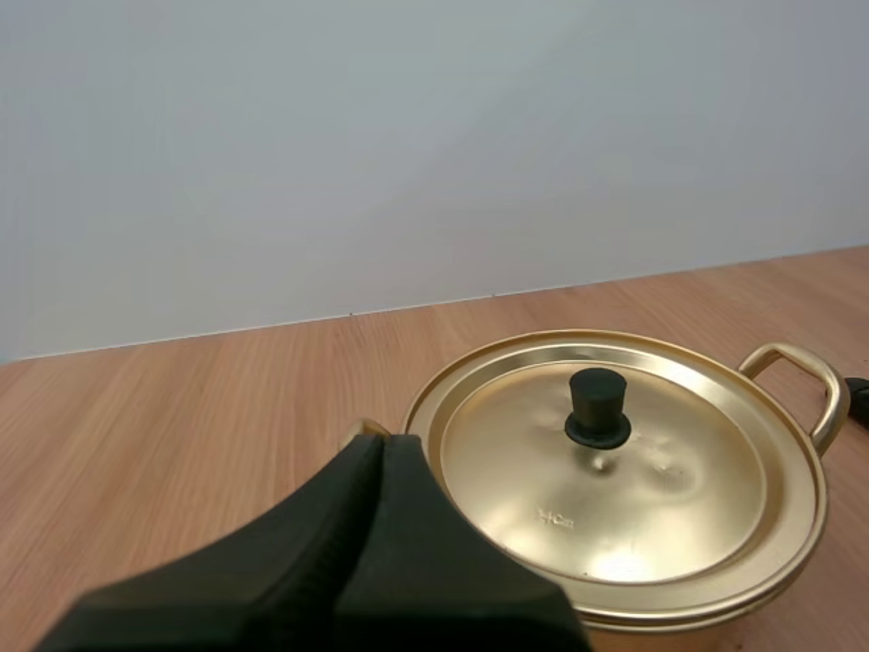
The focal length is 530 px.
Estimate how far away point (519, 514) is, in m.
0.193
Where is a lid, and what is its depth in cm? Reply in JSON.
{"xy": [622, 462], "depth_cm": 20.7}
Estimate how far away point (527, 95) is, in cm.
42.7
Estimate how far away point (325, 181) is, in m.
0.435
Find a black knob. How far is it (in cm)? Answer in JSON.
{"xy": [595, 424], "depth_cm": 21.3}
